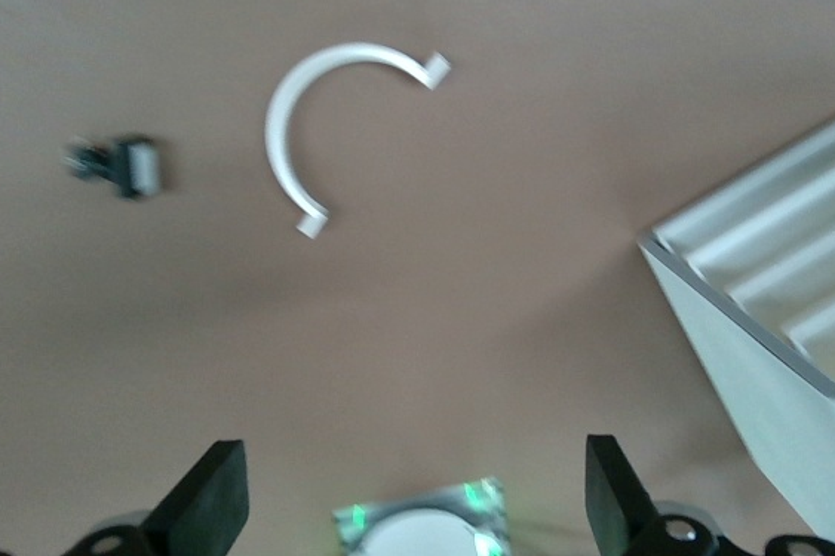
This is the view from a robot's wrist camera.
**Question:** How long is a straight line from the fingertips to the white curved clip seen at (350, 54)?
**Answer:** 39.4 cm

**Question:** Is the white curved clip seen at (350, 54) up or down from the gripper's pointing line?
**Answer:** up

